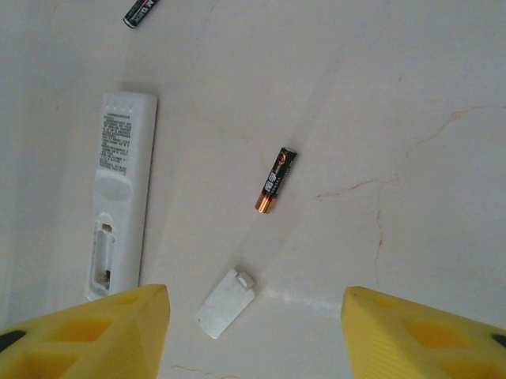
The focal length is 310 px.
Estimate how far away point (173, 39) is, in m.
0.23
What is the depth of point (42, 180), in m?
0.32
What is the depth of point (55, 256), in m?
0.32
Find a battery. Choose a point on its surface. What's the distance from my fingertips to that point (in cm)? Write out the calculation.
Where the fingertips would meet: at (255, 300), depth ≈ 9.4 cm
Battery: at (275, 181), depth ≈ 18.9 cm
Ahead = object depth − fingertip depth = 18.9 − 9.4 = 9.5 cm
Right of the fingertips ≈ 1.3 cm
Down from the fingertips ≈ -3.8 cm
Total distance = √(ahead² + right² + down²) = √(9.5² + 1.3² + (-3.8)²) = 10.3 cm
